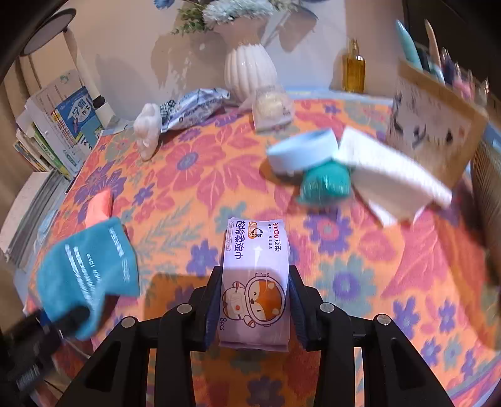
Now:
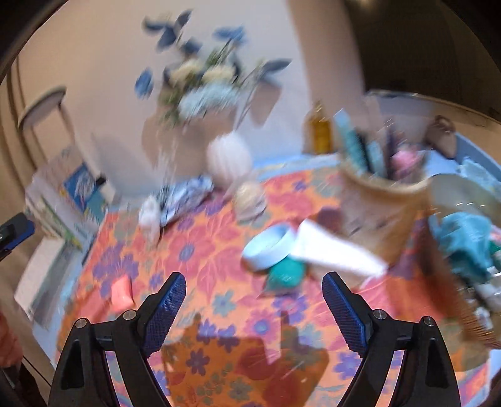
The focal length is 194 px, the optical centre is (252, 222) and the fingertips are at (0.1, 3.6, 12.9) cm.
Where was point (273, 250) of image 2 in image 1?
[311, 149]
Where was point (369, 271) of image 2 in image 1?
[438, 193]
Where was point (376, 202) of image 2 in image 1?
[442, 108]
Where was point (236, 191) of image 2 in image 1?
[259, 97]
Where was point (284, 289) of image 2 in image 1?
[324, 201]
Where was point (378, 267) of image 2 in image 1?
[445, 192]
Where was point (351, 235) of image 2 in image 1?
[410, 149]
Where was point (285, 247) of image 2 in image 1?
[327, 147]
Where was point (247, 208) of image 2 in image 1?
[270, 116]
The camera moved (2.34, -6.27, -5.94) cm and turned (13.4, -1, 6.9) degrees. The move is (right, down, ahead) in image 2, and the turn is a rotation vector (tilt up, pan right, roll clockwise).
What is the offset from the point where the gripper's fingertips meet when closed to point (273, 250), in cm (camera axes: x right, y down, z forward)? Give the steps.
In image 1: (311, 149)
Lens distortion: too large to triangulate
Estimated depth ≈ 20.9 cm
Right of the camera = (x - centre x) * depth / focal length = (273 - 252) * 20.9 / 194 = 2.3 cm
Down from the camera = (y - centre y) * depth / focal length = (250 - 222) * 20.9 / 194 = 3.0 cm
From the fingertips = (right, down, depth) - fingertips = (2.3, 3.0, 20.9) - (0.1, 3.6, 12.9) = (2.2, -0.6, 8.0) cm
Between the fingers? no
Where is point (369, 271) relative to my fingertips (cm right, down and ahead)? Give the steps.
In image 1: (438, 193)
Lens distortion: too large to triangulate
Estimated depth ≈ 15.0 cm
Right of the camera ≈ 10.7 cm
Down from the camera ≈ 4.5 cm
From the fingertips = (right, down, depth) - fingertips = (10.7, 4.5, 15.0) - (0.1, 3.6, 12.9) = (10.6, 0.9, 2.1) cm
Between the fingers? no
